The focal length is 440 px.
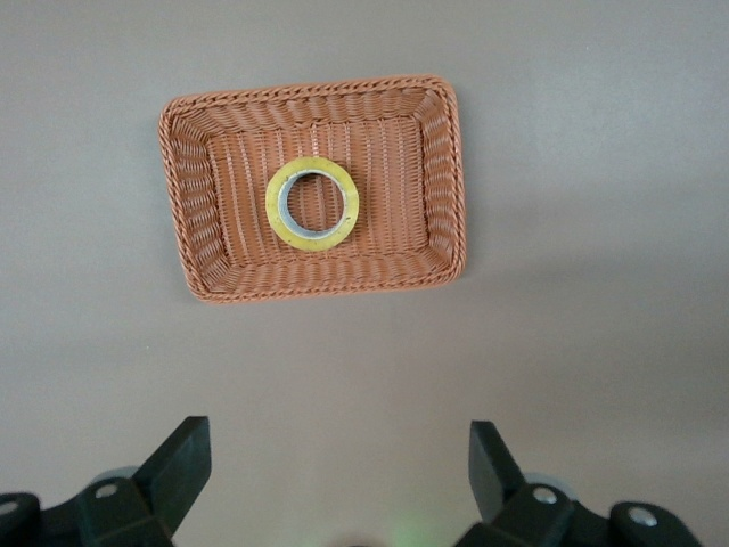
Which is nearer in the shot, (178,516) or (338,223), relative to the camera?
(178,516)

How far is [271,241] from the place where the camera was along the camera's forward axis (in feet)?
1.92

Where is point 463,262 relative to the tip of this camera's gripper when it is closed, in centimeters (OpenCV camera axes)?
(12.5, -8.1, 36.9)

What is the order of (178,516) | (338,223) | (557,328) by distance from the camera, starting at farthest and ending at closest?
(557,328) → (338,223) → (178,516)

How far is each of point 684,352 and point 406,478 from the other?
1.457ft

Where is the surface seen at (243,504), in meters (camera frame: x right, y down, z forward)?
(-0.193, 0.349, 0.677)

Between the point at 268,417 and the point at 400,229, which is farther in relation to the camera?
the point at 268,417

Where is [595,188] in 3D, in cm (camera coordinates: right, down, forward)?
(30.0, -11.9, 58.0)

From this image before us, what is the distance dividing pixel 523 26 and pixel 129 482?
2.013ft

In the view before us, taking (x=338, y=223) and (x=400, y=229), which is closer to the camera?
(x=338, y=223)

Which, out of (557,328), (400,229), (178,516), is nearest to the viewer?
(178,516)

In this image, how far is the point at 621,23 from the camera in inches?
21.20

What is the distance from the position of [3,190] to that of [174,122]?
0.889 ft

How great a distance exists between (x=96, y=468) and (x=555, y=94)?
33.09 inches

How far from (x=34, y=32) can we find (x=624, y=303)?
0.84 meters

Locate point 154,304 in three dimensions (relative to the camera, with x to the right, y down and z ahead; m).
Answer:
(-0.297, 0.037, 0.610)

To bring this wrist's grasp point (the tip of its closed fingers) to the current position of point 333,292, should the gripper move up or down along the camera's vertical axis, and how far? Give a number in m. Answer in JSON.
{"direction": "up", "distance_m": 0.045}

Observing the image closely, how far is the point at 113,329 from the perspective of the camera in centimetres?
61.7

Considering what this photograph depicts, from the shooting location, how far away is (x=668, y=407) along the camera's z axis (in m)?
0.65

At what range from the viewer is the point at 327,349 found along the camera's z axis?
0.62 metres

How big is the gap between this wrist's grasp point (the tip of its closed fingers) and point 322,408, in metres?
0.50

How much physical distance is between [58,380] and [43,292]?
13.1 cm

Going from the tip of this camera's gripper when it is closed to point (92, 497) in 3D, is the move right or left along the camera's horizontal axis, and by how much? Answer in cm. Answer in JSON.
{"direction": "left", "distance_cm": 5.5}

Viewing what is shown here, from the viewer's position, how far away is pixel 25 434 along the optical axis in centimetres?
65.0

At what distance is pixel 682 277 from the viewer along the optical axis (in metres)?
0.61

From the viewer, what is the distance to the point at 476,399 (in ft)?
2.10

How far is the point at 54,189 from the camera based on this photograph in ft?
1.89
